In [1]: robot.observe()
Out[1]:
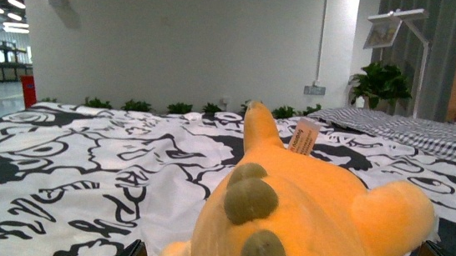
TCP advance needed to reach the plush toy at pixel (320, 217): 43 mm
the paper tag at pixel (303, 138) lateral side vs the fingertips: Right
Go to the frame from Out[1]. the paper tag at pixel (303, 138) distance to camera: 303 mm
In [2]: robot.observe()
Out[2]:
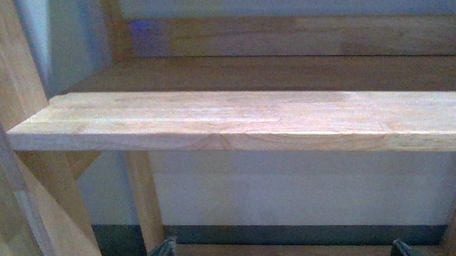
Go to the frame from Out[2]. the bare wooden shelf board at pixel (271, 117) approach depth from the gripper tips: 210 mm
